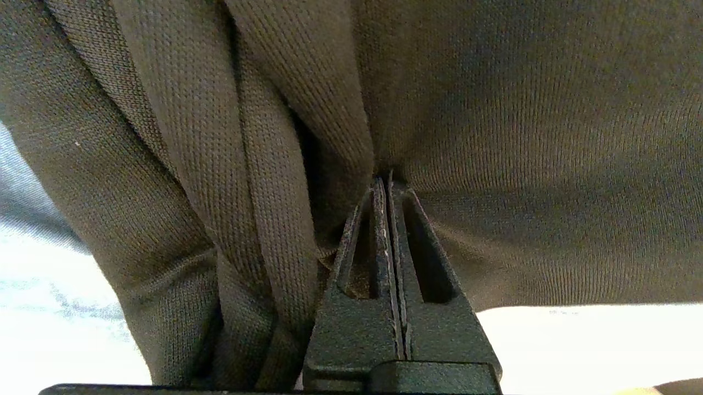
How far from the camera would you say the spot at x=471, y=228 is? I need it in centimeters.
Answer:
I'd estimate 14.4 centimeters.
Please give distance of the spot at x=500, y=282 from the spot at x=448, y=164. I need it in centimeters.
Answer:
I'd say 6.9 centimeters.
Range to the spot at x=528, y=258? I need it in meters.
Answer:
I'd estimate 0.154 meters.
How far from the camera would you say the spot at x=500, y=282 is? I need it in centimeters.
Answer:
Around 16.1 centimeters.
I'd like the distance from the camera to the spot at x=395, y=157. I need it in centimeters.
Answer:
Looks like 12.4 centimeters.
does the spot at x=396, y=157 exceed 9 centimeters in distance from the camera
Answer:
Yes.
